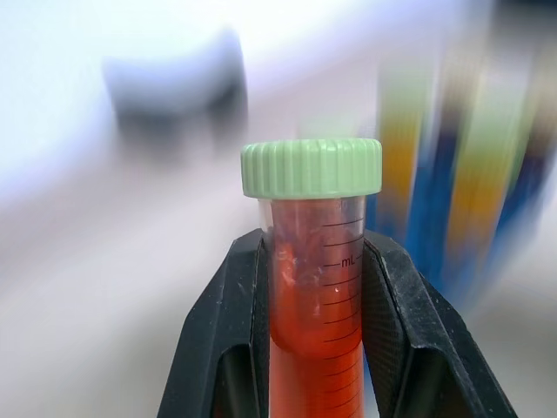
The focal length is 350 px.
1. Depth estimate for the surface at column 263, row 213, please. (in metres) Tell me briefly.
0.085m from the camera.
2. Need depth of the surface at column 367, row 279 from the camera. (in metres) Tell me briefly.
Roughly 0.081m.
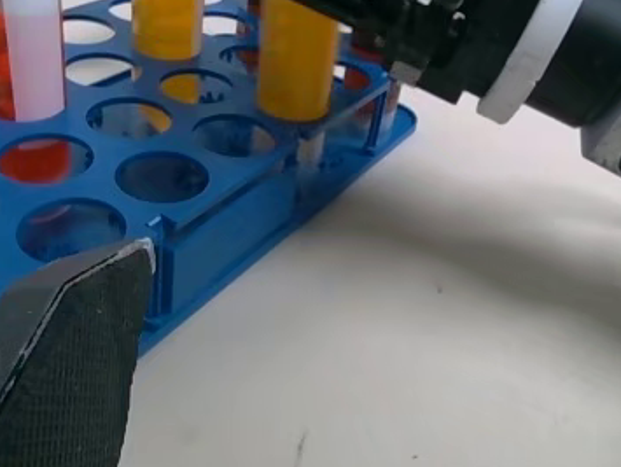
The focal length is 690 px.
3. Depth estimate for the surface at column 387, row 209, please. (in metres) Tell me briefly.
0.295m from the camera.
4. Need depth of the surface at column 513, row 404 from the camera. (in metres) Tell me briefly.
Roughly 0.216m.
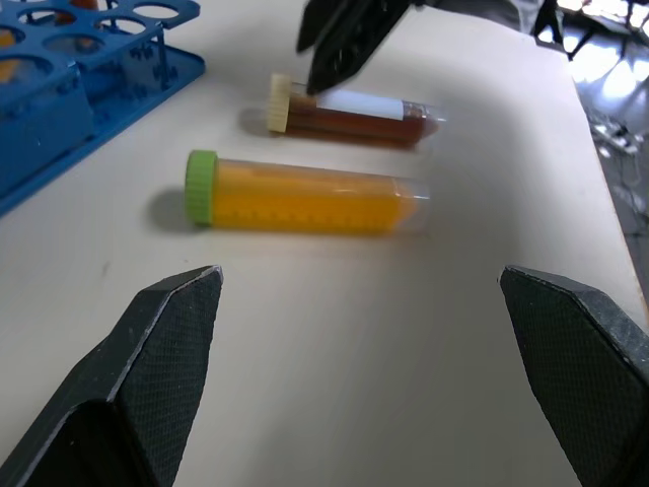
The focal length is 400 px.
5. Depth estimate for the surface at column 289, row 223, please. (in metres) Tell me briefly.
0.199m from the camera.
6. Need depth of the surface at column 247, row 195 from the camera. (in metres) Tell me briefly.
Roughly 0.185m.
